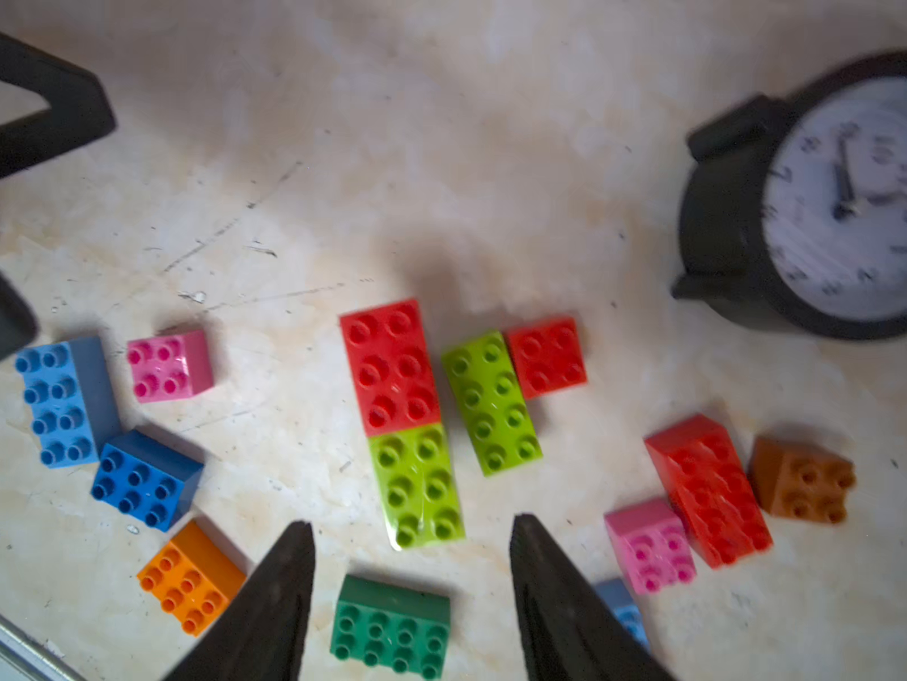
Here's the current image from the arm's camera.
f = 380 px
(1) If the gripper moved a little to the left in this view, would it get closer to the black desk clock located at (832, 200)?
A) no B) yes
Solution: A
(2) If the picture were flipped upside down, would the dark green block located at (391, 625) be below the black desk clock located at (832, 200)?
A) yes B) no
Solution: B
(3) Assuming grippers parked at each side edge of the image and the closer one picks things up, will the right gripper pick up the black desk clock located at (832, 200)?
A) yes B) no
Solution: A
